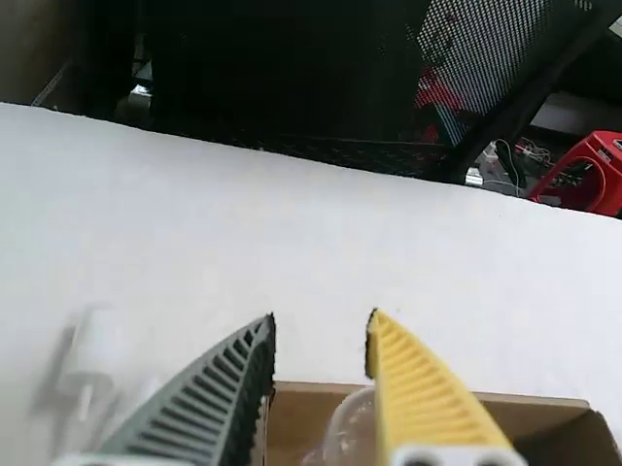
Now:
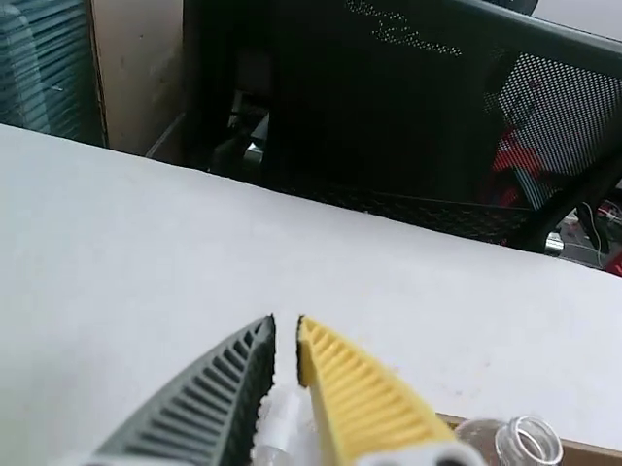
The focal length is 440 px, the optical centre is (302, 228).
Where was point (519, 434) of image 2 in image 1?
hidden
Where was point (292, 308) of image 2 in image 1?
[169, 273]
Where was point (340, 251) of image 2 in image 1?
[233, 198]
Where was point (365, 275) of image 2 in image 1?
[265, 223]
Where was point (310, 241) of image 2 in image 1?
[194, 189]
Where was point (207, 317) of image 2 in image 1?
[49, 299]
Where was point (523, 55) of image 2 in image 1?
out of view
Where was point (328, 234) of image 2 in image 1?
[217, 179]
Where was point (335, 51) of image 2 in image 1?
out of view
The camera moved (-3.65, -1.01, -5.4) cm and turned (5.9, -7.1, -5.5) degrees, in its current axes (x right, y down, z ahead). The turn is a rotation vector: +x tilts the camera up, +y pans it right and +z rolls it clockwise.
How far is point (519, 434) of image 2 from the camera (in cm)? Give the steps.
Match in image 1: hidden, so can't triangulate
Depth by eye ≈ 15.2 cm
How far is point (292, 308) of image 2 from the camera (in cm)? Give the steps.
Match in image 1: (169, 273)
Lens distortion: small
With the camera's turn undone = (169, 273) rotated by (-5.9, 7.1, 5.5) degrees = (219, 307)
Shift in x = 219 - 292 = -73 px
Pixels from centre = 219 - 302 = -83 px
Depth = (focal length * move right - pixels from centre * move ahead) / shift = (440 * (-3.65) - (-83) * (-5.4)) / (-73) = (-1606 - 448.2) / (-73) = -2054.2 / (-73) = 28.1 cm
